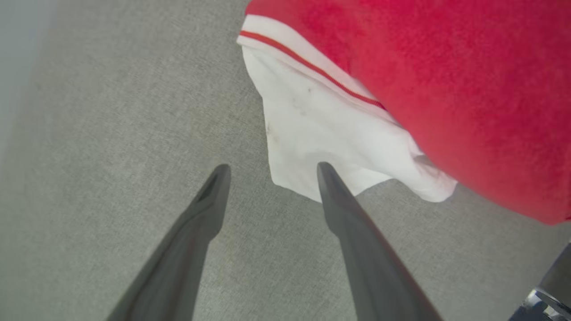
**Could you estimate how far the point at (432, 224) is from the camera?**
6.0 in

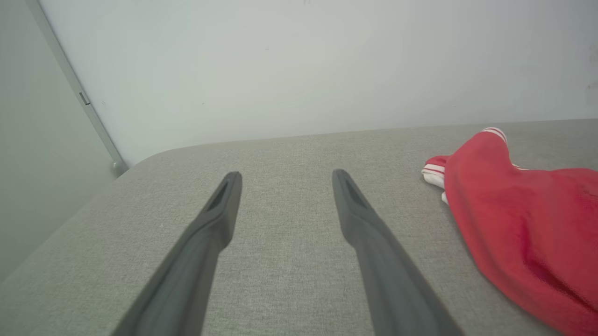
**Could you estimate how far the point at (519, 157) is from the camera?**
12.1 in

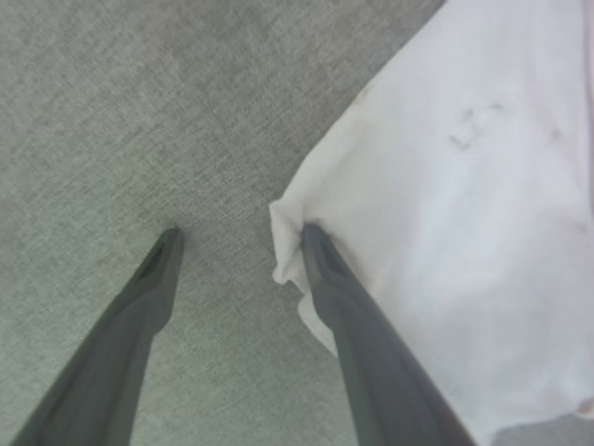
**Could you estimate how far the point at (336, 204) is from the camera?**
3.9 in

